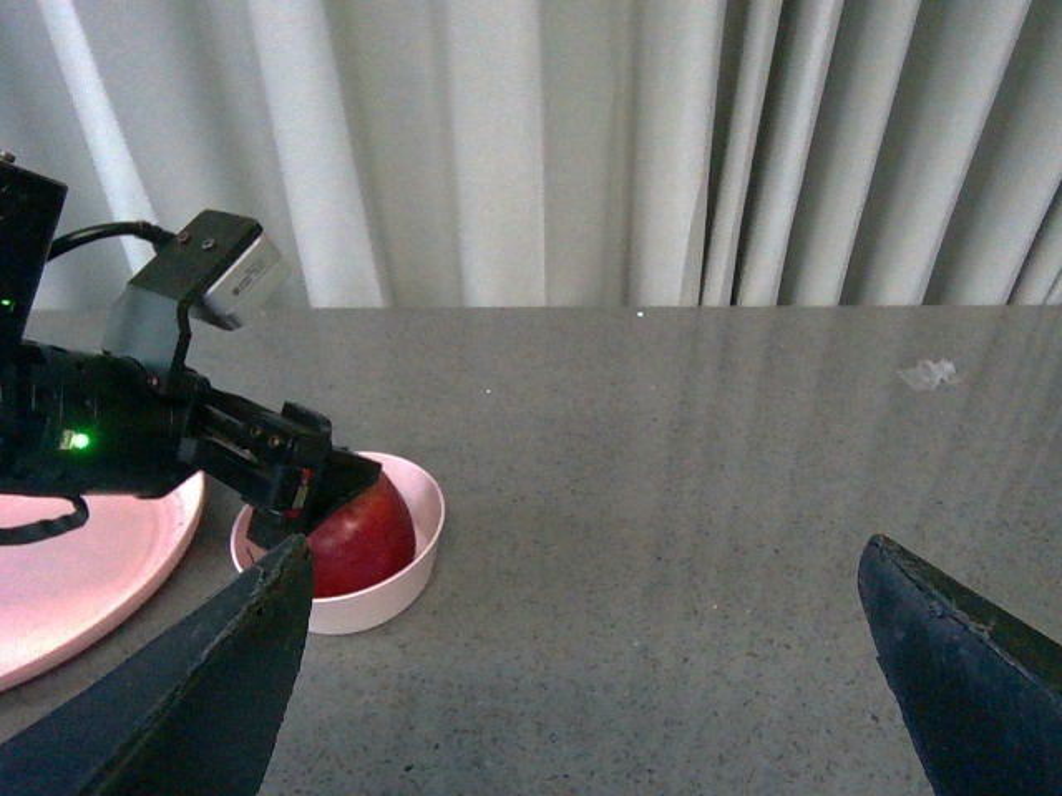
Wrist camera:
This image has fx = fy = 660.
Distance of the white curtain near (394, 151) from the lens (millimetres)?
655
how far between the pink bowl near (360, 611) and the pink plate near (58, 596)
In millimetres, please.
187
